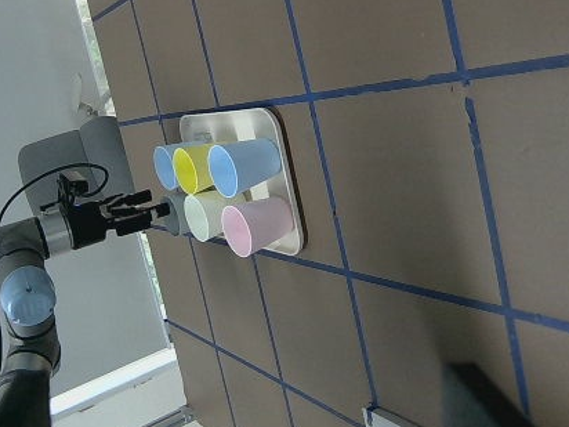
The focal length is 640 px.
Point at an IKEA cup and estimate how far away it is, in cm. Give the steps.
Pixel: (189, 159)
Opposite edges: (192, 145), (192, 194)
Size in pixels = 194 - 145 = 49 px
Actual size: about 7.6 cm
Distance from the camera = focal length * actual size / size in pixels = 640 * 7.6 / 49 = 99.3 cm
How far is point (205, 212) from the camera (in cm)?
97.6
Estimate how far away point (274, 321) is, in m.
1.063
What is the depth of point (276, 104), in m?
0.890
